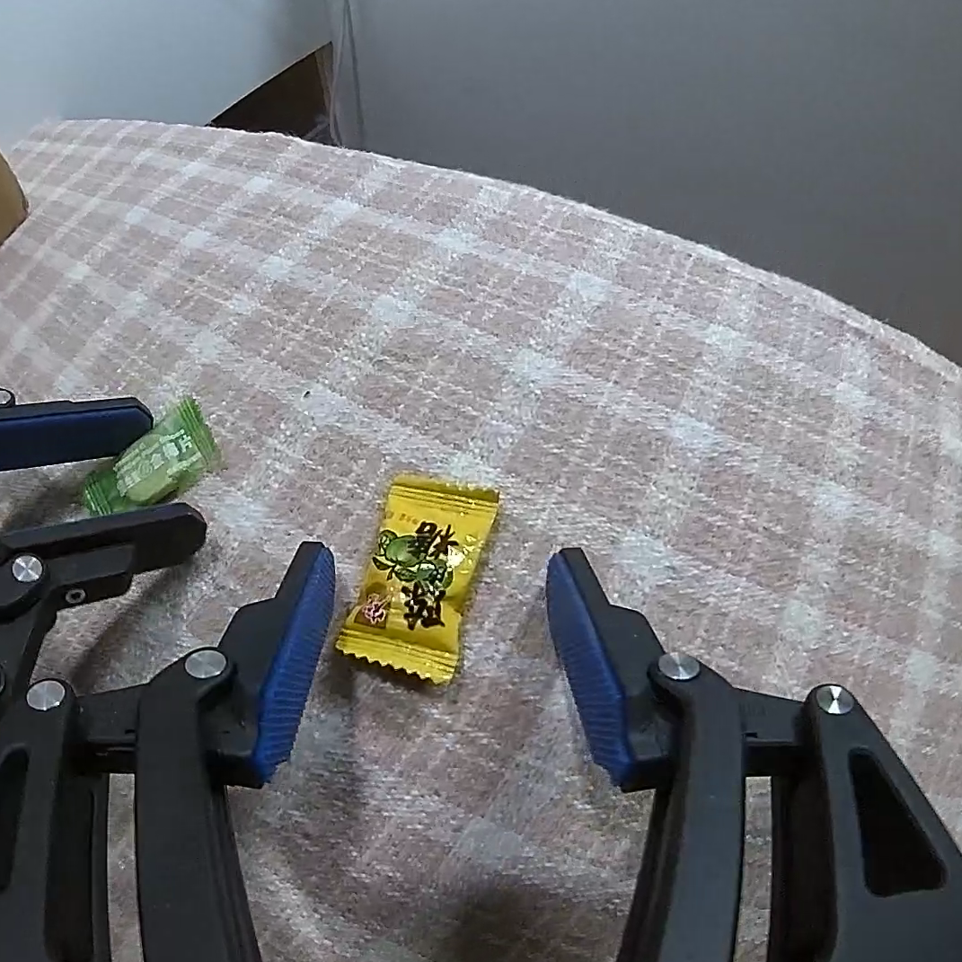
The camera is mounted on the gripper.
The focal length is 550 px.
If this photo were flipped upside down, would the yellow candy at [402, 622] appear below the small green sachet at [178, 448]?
No.

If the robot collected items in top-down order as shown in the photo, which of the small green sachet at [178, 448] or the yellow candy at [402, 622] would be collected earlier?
The small green sachet.

